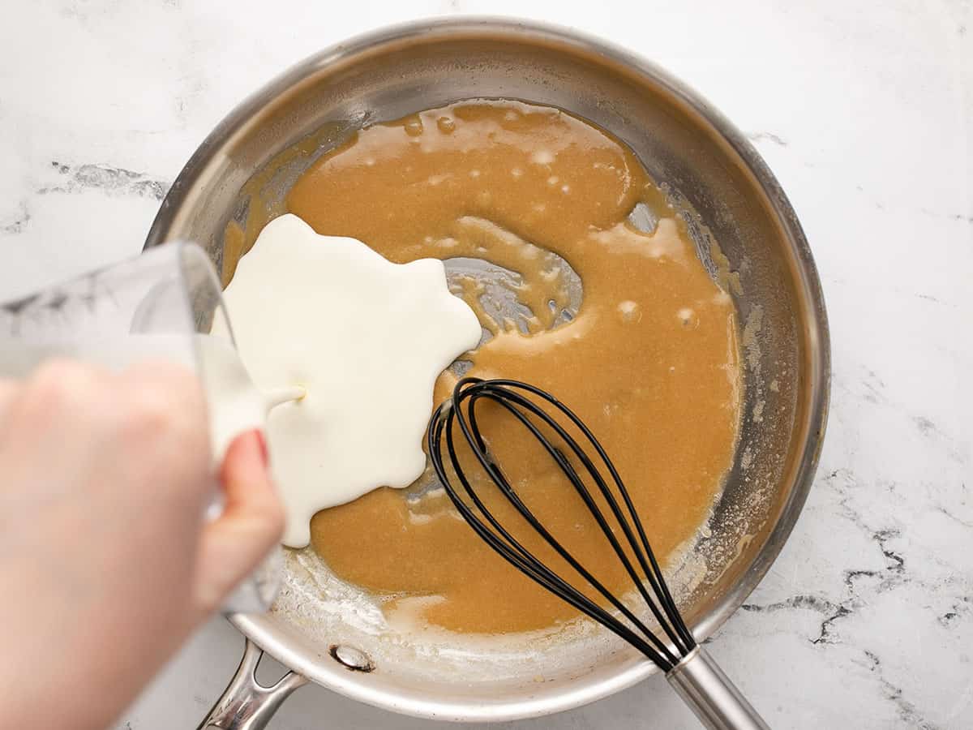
[request] What's the range from the camera to the whisk wire at (x=576, y=480)?
[reply] 416 mm.
[request] Depth of the spot at pixel (x=393, y=111) from the viewer?
[reply] 450 mm.
[request] how far away is the spot at pixel (x=670, y=90) from the camera in this shot
[reply] 417 mm.
[request] What's the length of the vector from the spot at pixel (x=670, y=90) to the whisk wire at (x=576, y=480)?
[reply] 150 mm.
[request] distance from camera to the spot at pixel (x=443, y=187)?
[reply] 446 mm.
[request] From the camera, how far is the spot at pixel (x=327, y=198)?
[reply] 446 mm.
